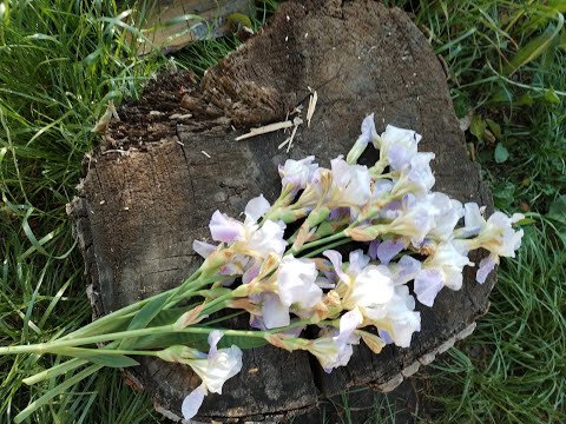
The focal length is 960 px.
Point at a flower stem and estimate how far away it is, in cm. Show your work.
Position in the image: (317, 243)
Edge pixels: (287, 253), (343, 233)
Span in the image = √((343 - 287)² + (253 - 233)²) = 59 px
Real span ≈ 6.5 cm
Depth = focal length · real span / span in the image = 960 · 6.5 / 59 = 105.8 cm
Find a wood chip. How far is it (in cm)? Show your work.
Position in the image: (265, 130)
Edge pixels: (236, 138), (291, 121)
Span in the image = √((291 - 236)² + (138 - 121)²) = 58 px
Real span ≈ 6.8 cm
Depth = focal length · real span / span in the image = 960 · 6.8 / 58 = 112.6 cm
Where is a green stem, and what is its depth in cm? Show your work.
Position in the image: (127, 309)
Edge pixels: (58, 339), (201, 273)
Span in the image = √((201 - 58)² + (339 - 273)²) = 157 px
Real span ≈ 17.1 cm
Depth = focal length · real span / span in the image = 960 · 17.1 / 157 = 104.6 cm
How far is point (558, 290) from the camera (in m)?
1.448
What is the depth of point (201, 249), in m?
1.066
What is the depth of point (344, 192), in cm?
104.8
